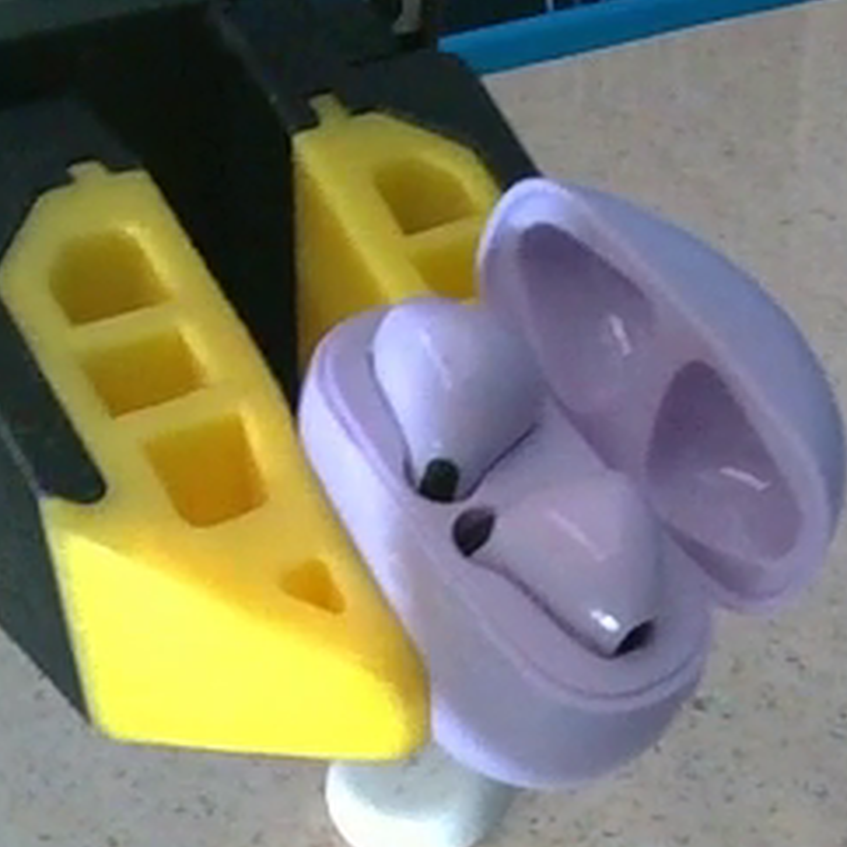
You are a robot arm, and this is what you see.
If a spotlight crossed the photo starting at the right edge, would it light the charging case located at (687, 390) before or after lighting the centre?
before
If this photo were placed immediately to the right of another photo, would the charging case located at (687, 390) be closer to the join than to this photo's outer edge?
no
